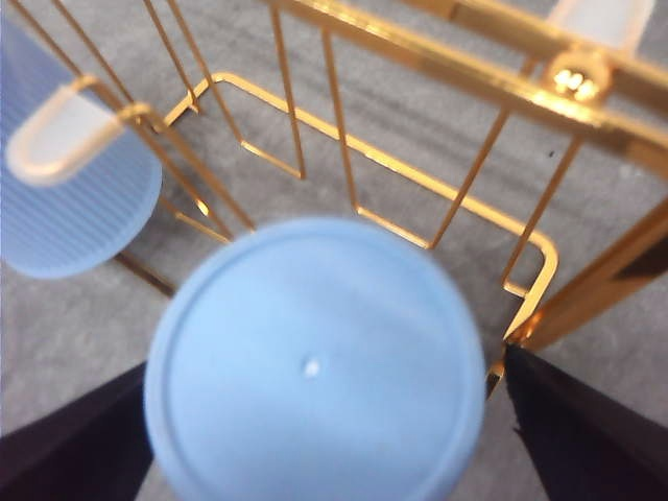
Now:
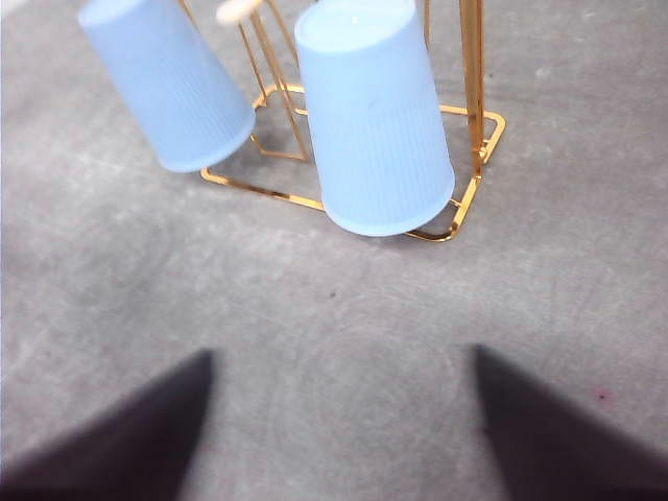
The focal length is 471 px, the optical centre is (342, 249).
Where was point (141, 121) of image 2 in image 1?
out of view
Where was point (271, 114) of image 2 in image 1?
[206, 130]
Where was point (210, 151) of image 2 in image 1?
[65, 261]
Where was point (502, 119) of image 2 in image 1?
[554, 255]
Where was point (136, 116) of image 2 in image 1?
out of view
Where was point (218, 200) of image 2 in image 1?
[97, 288]
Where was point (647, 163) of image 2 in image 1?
out of view
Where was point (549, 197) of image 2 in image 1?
hidden
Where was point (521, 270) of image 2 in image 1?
out of view
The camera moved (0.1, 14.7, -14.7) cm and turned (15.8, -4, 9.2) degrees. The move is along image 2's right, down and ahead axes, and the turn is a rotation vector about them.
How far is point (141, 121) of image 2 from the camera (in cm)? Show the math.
Match in image 1: out of view, so can't triangulate
Estimated depth ≈ 33.2 cm
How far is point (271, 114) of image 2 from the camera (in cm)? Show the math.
Match in image 1: (206, 130)
Lens distortion: small
Without the rotation = (206, 130) rotated by (-15.8, 4, -9.2) degrees = (238, 282)
Parallax in y = 282 − 114 = 168 px
Pixels from centre = 282 − 249 = 33 px
Depth = (focal length × move down − pixels from centre × move ahead) / parallax = (471 × 14.7 − 33 × (-14.7)) / 168 = (6923.7 − (-485.1)) / 168 = 7408.8 / 168 = 44.1 cm
